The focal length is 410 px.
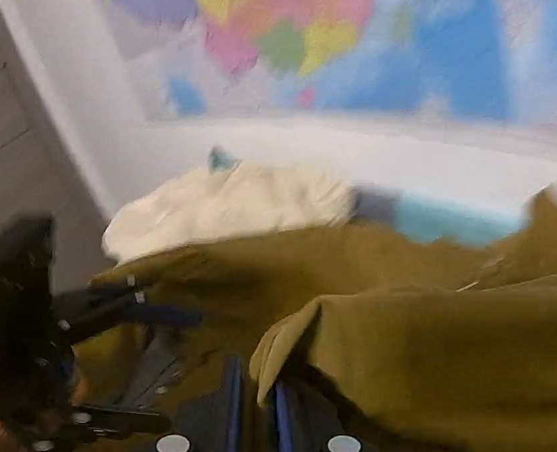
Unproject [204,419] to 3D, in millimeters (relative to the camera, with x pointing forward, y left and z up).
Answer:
(83, 16, -43)

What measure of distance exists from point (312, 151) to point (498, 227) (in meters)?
0.283

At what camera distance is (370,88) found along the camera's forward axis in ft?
1.487

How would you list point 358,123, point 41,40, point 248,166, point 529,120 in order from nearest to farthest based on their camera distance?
point 529,120 → point 358,123 → point 248,166 → point 41,40

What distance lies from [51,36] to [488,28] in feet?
3.740

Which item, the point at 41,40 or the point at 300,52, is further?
the point at 41,40

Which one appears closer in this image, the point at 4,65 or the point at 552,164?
the point at 552,164

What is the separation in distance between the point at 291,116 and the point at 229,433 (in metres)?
0.539

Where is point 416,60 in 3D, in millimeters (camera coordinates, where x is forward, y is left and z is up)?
(388, -144, 174)

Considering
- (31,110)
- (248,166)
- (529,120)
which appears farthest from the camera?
(31,110)

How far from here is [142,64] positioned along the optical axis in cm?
76.1

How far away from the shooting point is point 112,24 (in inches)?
29.04

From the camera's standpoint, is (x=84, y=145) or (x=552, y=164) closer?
(x=552, y=164)

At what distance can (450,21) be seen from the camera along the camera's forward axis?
0.332m

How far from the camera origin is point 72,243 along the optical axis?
1.530 meters

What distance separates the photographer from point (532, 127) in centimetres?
33.6

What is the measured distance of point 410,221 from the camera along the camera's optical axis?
1.682 ft

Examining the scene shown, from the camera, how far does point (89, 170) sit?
148.1 cm

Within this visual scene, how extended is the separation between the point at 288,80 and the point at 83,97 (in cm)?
83.0

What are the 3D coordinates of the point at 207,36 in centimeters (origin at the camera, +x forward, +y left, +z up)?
(58.2, 10.5, 29.5)

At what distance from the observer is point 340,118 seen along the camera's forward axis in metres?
0.515

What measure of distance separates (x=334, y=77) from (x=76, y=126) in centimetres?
114.2

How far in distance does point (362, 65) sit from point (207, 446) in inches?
17.59
